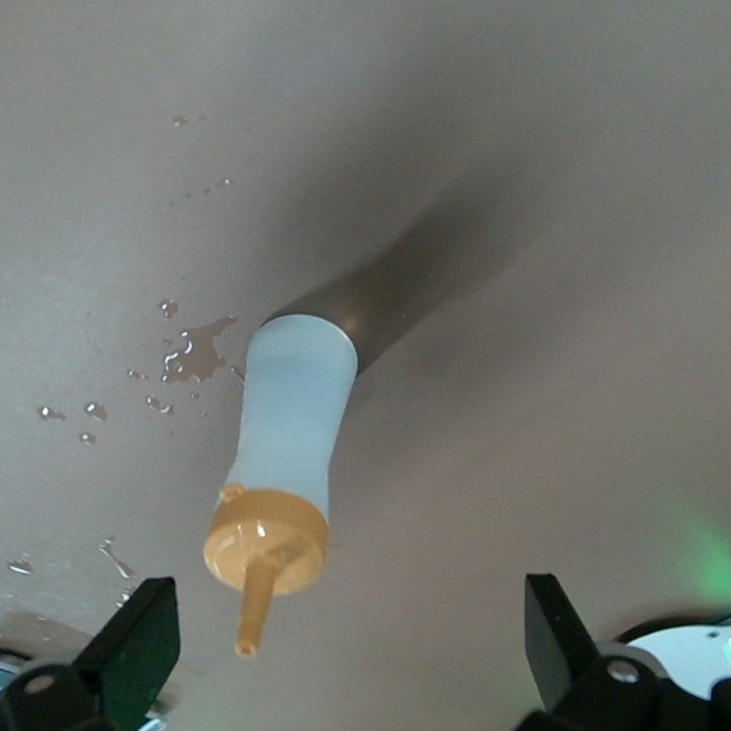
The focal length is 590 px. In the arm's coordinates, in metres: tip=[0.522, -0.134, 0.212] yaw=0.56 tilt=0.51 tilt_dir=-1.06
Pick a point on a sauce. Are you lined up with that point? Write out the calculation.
Sauce: at (291, 442)
Where the gripper would land: (377, 248)
Offset right in the picture ≈ -0.039 m
Offset up in the picture ≈ -0.051 m
Picture right, in the arm's axes = (cos(yaw), sin(yaw)) = (cos(0.56), sin(0.56)) = (0.847, 0.531)
Picture up, in the arm's axes = (-sin(yaw), cos(yaw)) = (-0.531, 0.847)
Move = offset right · picture right + offset up · picture up = -0.039 · (0.847, 0.531) + (-0.051) · (-0.531, 0.847) = (-0.006, -0.064) m
Goal = tip + move = (0.522, -0.134) + (-0.006, -0.064) = (0.516, -0.198) m
Length of the move = √((-0.006)² + (-0.064)²) = 0.064 m
Lined up (within 0.02 m)? 0.064 ≥ 0.02, so no
